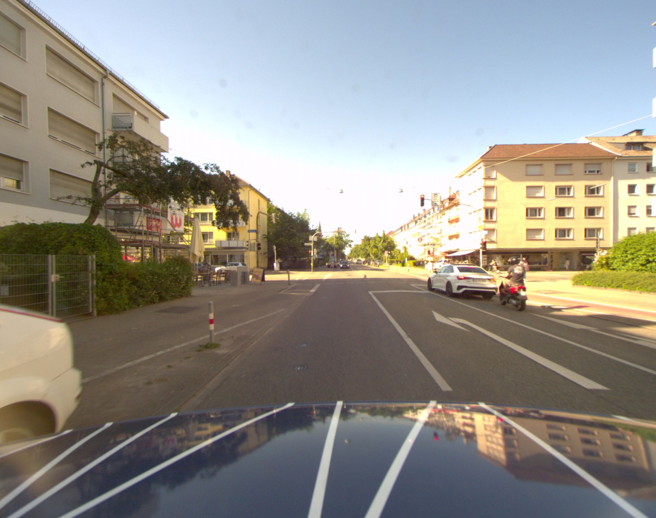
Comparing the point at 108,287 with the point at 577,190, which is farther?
the point at 577,190

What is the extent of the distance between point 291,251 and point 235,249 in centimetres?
853

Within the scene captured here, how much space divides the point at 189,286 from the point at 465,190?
133 ft

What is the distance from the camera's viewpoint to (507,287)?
8.85m

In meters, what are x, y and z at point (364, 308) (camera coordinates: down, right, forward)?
(1.64, 1.20, 8.97)

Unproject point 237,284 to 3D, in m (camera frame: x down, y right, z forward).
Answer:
(1.51, -5.24, 16.26)

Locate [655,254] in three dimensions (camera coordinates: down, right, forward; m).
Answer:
(-0.18, 15.35, 12.21)

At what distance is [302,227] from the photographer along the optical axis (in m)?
44.5

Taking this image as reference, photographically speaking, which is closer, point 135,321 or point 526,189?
point 135,321

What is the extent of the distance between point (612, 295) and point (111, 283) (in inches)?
705

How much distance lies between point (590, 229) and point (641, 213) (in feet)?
20.8

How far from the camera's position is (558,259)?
116 ft

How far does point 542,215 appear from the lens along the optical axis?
34.5 meters

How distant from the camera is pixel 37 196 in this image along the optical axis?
12712mm

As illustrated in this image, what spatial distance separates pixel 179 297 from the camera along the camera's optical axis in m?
10.5

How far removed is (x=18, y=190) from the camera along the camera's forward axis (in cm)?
1269

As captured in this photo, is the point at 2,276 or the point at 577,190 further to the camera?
the point at 577,190

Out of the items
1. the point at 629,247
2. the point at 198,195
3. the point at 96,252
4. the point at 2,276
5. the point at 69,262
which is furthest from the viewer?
the point at 629,247

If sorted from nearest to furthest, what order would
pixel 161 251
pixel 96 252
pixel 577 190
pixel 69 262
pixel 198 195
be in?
1. pixel 69 262
2. pixel 96 252
3. pixel 198 195
4. pixel 161 251
5. pixel 577 190

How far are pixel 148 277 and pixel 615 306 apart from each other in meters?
15.2

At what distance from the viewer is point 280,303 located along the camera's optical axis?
1082 centimetres

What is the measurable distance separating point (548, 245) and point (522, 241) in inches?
129

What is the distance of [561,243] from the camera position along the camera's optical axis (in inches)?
1345
